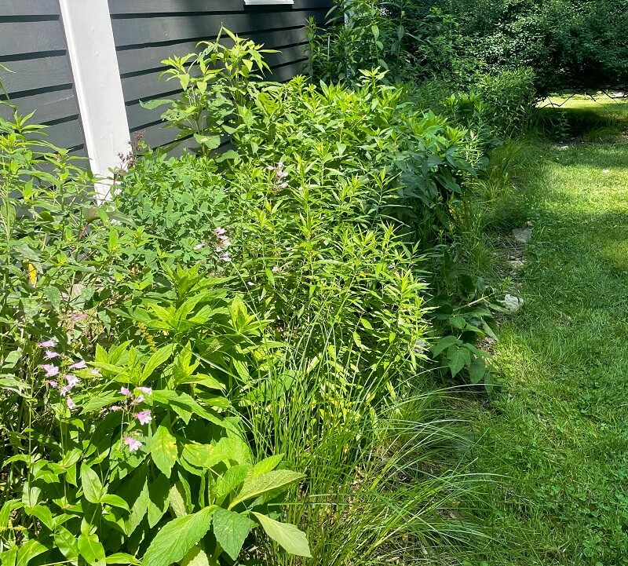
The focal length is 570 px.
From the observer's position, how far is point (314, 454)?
1834 millimetres

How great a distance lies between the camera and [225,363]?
1841mm

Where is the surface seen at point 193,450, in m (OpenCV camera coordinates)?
(-0.32, 0.44, 1.51)

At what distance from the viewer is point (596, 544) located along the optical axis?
2189 millimetres

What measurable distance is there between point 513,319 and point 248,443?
2.48 m

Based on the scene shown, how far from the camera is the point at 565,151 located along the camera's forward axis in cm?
778

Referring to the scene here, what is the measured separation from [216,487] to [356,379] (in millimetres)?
1160

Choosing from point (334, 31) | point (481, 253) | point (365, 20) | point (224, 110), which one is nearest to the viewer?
point (224, 110)

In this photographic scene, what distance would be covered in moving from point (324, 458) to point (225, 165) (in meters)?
2.16

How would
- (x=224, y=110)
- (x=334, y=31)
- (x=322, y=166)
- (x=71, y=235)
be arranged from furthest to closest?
(x=334, y=31)
(x=224, y=110)
(x=322, y=166)
(x=71, y=235)

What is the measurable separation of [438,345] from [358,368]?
0.65 meters

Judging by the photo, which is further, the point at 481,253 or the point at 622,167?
the point at 622,167

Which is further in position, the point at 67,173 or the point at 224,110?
the point at 224,110

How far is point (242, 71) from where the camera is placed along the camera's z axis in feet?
11.4

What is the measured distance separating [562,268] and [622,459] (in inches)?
82.3

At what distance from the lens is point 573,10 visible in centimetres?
865

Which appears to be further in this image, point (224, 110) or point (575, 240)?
point (575, 240)

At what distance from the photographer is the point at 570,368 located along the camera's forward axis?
3.29 metres

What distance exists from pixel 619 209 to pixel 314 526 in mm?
4994

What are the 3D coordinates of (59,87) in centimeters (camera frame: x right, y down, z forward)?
(-139, -107, 311)

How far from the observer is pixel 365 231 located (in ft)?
10.2

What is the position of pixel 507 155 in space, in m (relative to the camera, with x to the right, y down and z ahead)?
(2.10, -1.39, 6.20)

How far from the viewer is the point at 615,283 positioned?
4168mm
